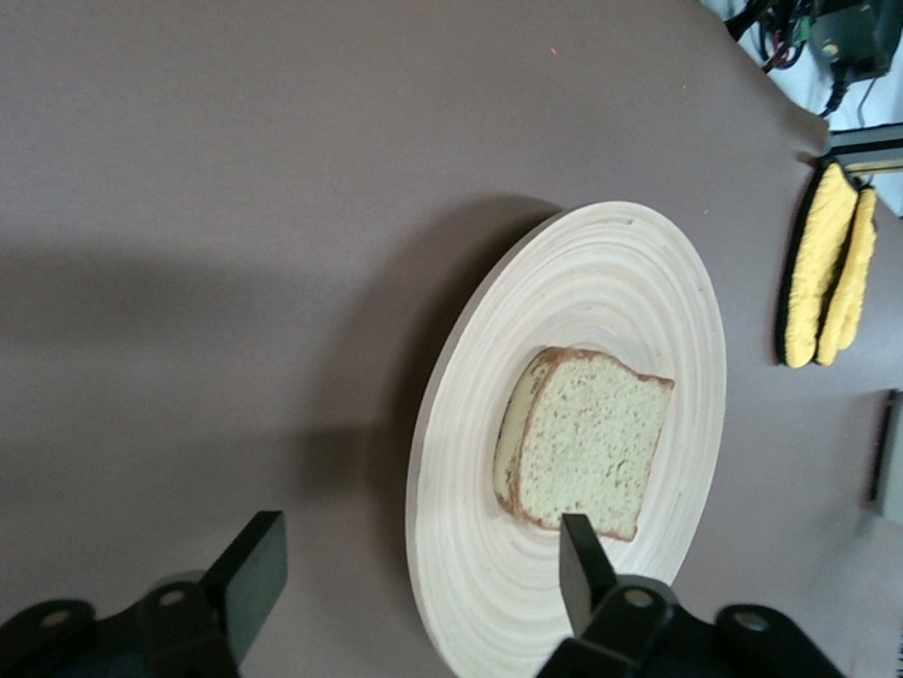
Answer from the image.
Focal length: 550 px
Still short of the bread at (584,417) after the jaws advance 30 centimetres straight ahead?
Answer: No
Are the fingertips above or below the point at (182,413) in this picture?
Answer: In the picture, the fingertips are below the point at (182,413).
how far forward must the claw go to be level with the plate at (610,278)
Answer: That'd be 18.8 centimetres.
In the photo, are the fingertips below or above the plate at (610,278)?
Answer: In the photo, the fingertips are below the plate at (610,278).
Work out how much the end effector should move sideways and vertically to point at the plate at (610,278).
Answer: Slide 10.7 centimetres right and 8.8 centimetres up.
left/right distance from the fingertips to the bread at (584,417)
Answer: Just about 8.8 centimetres right.
